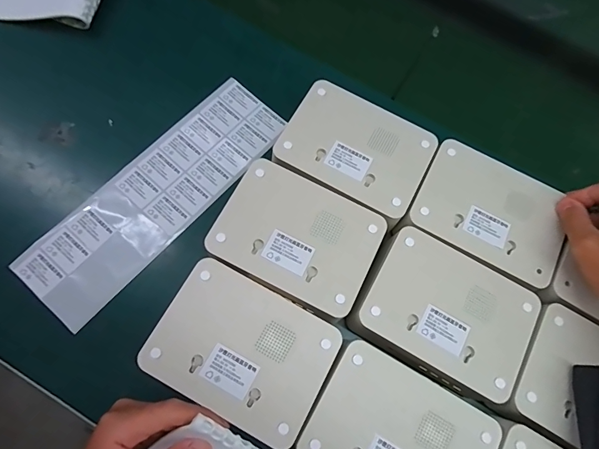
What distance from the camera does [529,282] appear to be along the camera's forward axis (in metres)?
0.342

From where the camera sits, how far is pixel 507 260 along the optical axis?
1.133ft

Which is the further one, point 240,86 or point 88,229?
point 240,86

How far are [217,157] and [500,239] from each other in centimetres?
29.3

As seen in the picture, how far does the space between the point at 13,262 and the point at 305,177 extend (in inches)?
11.32

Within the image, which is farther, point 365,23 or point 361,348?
point 365,23

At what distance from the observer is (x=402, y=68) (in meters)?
0.516

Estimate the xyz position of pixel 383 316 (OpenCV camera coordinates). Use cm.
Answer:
(7.1, 7.8, 32.0)

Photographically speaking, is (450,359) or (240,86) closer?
(450,359)

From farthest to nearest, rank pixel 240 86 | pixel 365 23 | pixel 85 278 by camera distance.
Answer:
pixel 365 23
pixel 240 86
pixel 85 278

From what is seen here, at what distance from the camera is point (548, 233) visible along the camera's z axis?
355 mm

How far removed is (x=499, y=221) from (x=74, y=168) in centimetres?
42.6

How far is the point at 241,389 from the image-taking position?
296 mm

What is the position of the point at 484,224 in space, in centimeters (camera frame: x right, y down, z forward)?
(17.2, 0.0, 35.4)

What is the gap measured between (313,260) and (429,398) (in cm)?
14.6

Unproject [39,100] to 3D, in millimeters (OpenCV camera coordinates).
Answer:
(-277, -132, 407)

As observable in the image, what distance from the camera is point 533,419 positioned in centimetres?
30.1

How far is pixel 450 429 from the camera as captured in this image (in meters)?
0.297

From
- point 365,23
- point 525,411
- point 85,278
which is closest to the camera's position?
point 525,411

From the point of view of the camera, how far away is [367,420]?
295 millimetres

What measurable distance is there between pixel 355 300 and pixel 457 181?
6.07 inches

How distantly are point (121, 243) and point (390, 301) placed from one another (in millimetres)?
262

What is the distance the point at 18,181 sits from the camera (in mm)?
385
